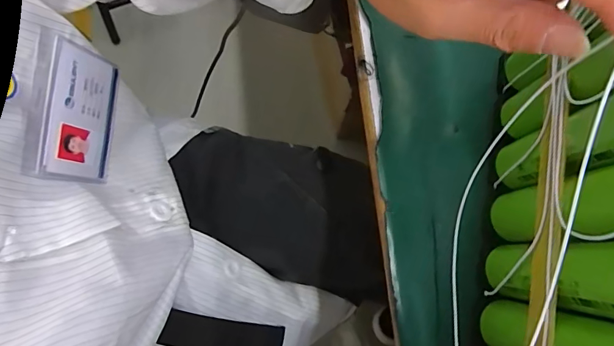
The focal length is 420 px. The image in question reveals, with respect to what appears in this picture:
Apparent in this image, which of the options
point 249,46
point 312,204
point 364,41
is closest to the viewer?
point 364,41

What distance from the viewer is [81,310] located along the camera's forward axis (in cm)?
26.2

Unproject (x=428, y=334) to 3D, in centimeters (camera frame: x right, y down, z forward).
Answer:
(7.7, 10.2, 26.4)

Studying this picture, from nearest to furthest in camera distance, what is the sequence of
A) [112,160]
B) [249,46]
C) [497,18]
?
[497,18] → [112,160] → [249,46]

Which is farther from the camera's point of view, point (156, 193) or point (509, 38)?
point (156, 193)

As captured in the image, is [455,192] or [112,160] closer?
[455,192]

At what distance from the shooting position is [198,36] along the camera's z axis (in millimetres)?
1107

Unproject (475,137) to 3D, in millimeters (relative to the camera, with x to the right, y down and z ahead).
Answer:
(117, -25, 290)

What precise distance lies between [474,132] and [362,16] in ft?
0.377

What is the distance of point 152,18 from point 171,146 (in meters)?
0.777

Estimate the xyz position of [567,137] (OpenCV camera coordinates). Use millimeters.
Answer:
(131, -18, 209)

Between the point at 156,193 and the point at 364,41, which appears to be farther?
the point at 156,193

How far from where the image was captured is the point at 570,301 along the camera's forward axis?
191 mm

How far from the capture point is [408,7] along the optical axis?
18.8cm

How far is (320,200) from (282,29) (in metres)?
0.834

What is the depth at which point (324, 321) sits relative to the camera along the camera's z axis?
0.498 m

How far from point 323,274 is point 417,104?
8.36 inches

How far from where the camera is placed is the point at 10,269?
9.09 inches

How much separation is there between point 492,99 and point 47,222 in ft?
1.022

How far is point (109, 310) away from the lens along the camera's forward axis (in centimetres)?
28.0

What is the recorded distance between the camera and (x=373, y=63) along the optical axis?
0.981 feet

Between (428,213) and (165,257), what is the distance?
0.207 metres

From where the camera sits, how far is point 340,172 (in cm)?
40.9
